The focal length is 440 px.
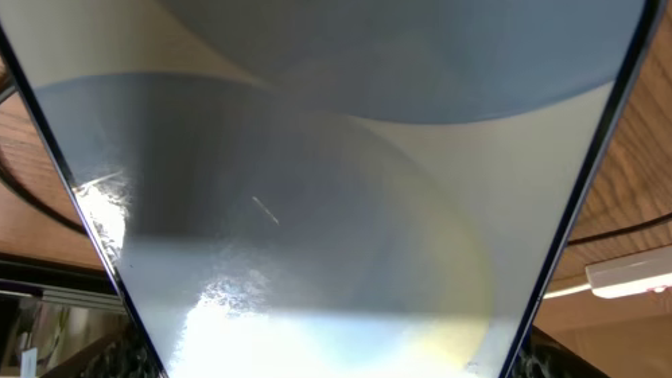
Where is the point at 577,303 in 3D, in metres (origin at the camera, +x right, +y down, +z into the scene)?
(0.322, 0.153, 0.577)

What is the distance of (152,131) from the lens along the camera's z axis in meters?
0.061

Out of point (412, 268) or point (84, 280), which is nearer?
point (412, 268)

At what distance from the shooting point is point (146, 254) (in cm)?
7.3

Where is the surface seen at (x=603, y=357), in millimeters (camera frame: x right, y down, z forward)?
(450, 282, 723)

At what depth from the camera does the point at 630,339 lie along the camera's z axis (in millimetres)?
706

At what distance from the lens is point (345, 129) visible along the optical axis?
0.061 metres

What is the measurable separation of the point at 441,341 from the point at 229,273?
4.3 cm

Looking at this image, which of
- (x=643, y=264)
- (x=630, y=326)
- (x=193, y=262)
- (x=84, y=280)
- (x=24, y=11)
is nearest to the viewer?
(x=24, y=11)

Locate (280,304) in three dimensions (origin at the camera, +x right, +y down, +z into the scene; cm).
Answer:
(-1.0, 2.1, 8.1)

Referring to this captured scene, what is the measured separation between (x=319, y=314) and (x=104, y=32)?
5.8cm

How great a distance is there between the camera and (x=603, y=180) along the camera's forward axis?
264 mm

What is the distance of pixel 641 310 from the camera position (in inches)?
25.34

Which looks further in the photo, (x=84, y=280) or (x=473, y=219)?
(x=84, y=280)

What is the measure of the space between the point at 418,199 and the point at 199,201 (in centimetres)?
3.4

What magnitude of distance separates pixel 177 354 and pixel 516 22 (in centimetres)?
8.4

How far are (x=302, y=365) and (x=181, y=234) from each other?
4.1 centimetres

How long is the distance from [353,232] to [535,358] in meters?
0.044

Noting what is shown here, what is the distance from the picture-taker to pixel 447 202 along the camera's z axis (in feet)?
0.223

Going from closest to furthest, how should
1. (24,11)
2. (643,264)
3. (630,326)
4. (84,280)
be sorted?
1. (24,11)
2. (84,280)
3. (643,264)
4. (630,326)

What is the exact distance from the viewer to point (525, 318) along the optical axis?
8.2 cm

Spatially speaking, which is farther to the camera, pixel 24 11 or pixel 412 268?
pixel 412 268

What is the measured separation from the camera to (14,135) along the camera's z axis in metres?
0.198
